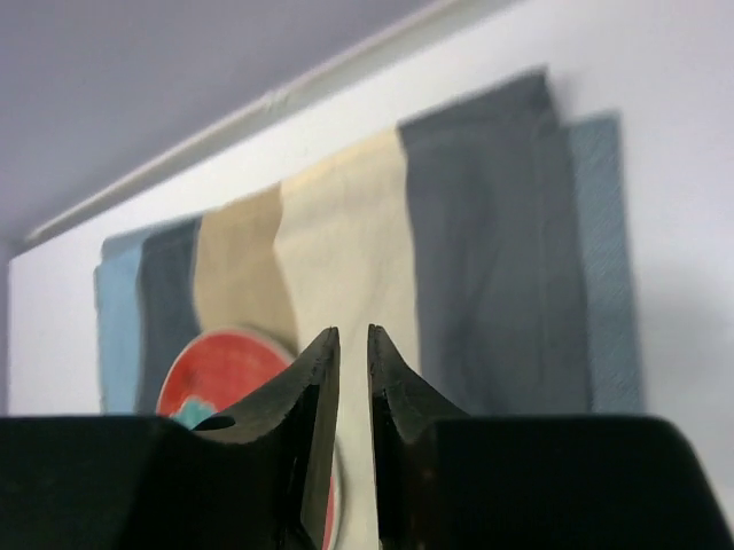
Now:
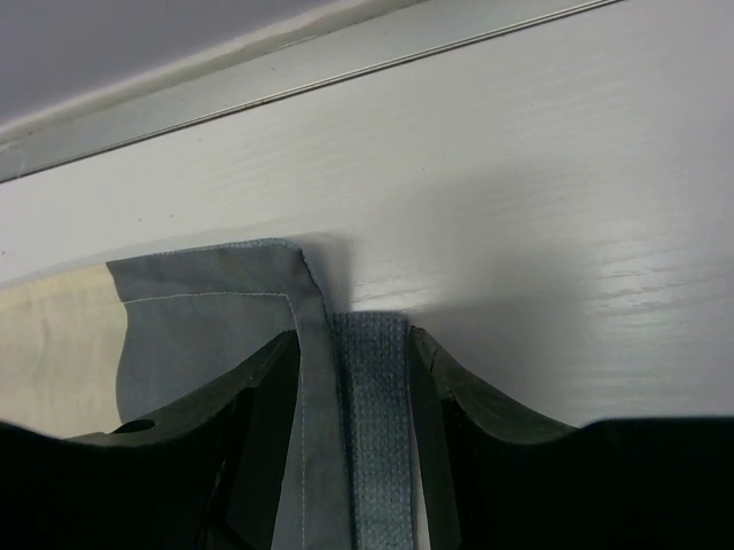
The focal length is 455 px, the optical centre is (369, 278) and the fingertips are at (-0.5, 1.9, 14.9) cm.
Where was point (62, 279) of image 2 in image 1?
[359, 145]
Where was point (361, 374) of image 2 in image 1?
[585, 181]
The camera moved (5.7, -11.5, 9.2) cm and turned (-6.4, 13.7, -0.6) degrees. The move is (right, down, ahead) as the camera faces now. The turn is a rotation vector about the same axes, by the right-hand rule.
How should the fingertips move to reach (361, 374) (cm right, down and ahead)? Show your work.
Match in image 1: (585, 181)
Lens distortion: small
With the camera's turn undone = (585, 181) rotated by (6.4, -13.7, 0.6) degrees = (468, 138)
Shift in y = 138 − 374 = -236 px
Pixels from centre = 138 − 278 = -140 px
Depth = (focal length × move down − pixels from centre × move ahead) / shift = (455 × (-11.5) − (-140) × 9.2) / (-236) = (-5232.5 − (-1288)) / (-236) = -3944.5 / (-236) = 16.7 cm
Right of the camera = (x − centre x) × depth / focal length = (361 − 369) × 16.7 / 455 = -0.3 cm
Down from the camera = (y − centre y) × depth / focal length = (374 − 278) × 16.7 / 455 = 3.5 cm
Offset = (right, down, depth) − fingertips = (-0.3, 3.5, 16.7) − (-0.5, 1.9, 14.9) = (0.2, 1.6, 1.8) cm
Would closing now pinch that exact spot? no
